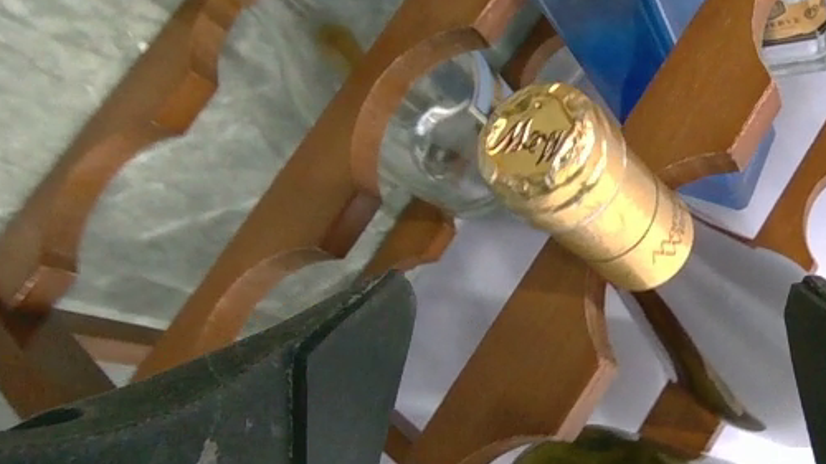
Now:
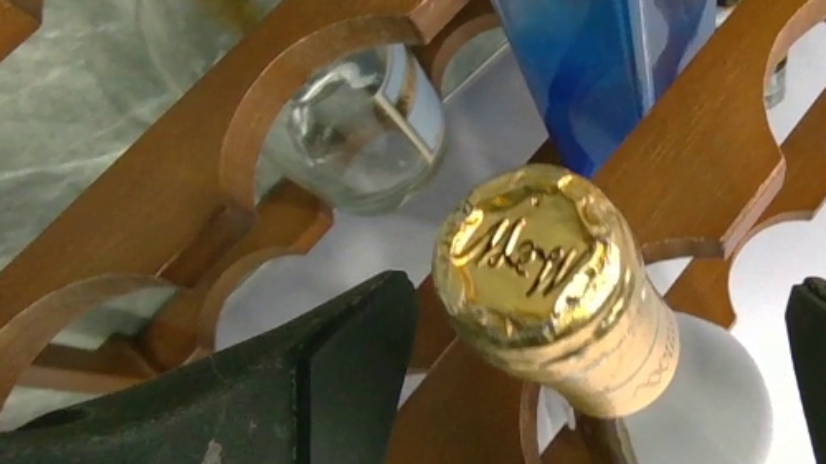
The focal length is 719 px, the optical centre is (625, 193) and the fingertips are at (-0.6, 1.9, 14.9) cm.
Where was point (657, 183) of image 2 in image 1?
[674, 118]
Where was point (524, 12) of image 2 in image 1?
[567, 10]
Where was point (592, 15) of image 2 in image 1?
[616, 1]
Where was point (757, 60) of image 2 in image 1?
[744, 7]
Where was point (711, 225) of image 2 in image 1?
[718, 141]
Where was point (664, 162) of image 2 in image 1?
[679, 100]
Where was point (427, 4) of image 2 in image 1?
[485, 14]
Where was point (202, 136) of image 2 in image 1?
[335, 142]
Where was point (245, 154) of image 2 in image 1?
[367, 150]
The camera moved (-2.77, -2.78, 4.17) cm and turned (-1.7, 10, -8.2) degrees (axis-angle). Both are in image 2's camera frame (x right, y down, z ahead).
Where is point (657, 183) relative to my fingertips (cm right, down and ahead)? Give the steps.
In image 1: (674, 118)
Lens distortion: small
Without the rotation = (674, 118) rotated by (1.7, -10, 8.2) degrees = (560, 95)
Parallax in x = 560 - 657 = -97 px
Pixels from centre = 560 - 625 = -65 px
Depth = (focal length * move right - pixels from centre * move ahead) / parallax = (719 * (-2.77) - (-65) * 4.17) / (-97) = (-1991.63 - (-271.05)) / (-97) = -1720.58 / (-97) = 17.7 cm
Right of the camera = (x - centre x) * depth / focal length = (657 - 625) * 17.7 / 719 = 0.8 cm
Down from the camera = (y - centre y) * depth / focal length = (183 - 193) * 17.7 / 719 = -0.2 cm
Offset = (right, down, depth) - fingertips = (0.8, -0.2, 17.7) - (-0.6, 1.9, 14.9) = (1.4, -2.1, 2.8) cm
Between the fingers? no
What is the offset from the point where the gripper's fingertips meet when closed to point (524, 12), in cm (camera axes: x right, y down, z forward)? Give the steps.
In image 1: (567, 10)
Lens distortion: small
Without the rotation = (567, 10) rotated by (1.7, -10, 8.2) degrees = (467, -34)
Parallax in x = 467 - 524 = -57 px
Pixels from centre = 467 - 625 = -158 px
Depth = (focal length * move right - pixels from centre * move ahead) / parallax = (719 * (-2.77) - (-158) * 4.17) / (-57) = (-1991.63 - (-658.86)) / (-57) = -1332.77 / (-57) = 23.4 cm
Right of the camera = (x - centre x) * depth / focal length = (524 - 625) * 23.4 / 719 = -3.3 cm
Down from the camera = (y - centre y) * depth / focal length = (12 - 193) * 23.4 / 719 = -5.9 cm
Offset = (right, down, depth) - fingertips = (-3.3, -5.9, 23.4) - (-0.6, 1.9, 14.9) = (-2.7, -7.8, 8.5) cm
Between the fingers? no
